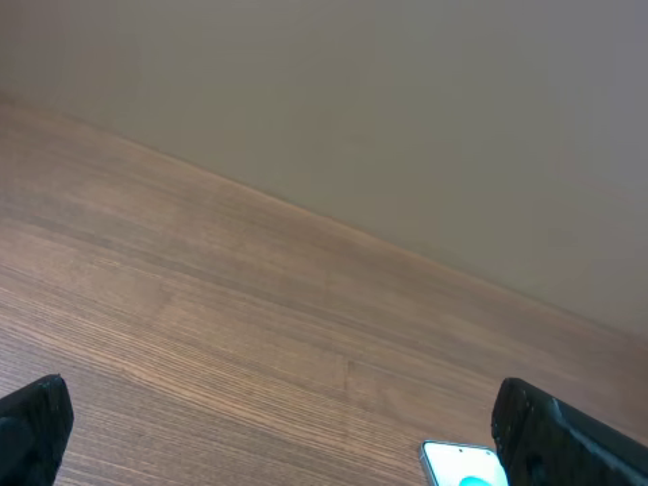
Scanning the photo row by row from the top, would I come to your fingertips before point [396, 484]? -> Yes.
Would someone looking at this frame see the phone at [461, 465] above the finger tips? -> No.
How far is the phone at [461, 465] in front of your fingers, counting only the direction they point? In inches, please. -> 5.8 in along the approach axis.
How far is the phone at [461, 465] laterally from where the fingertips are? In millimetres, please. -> About 128 mm to the right, I think.
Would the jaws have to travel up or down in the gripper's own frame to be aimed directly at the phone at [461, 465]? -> You'd move down.
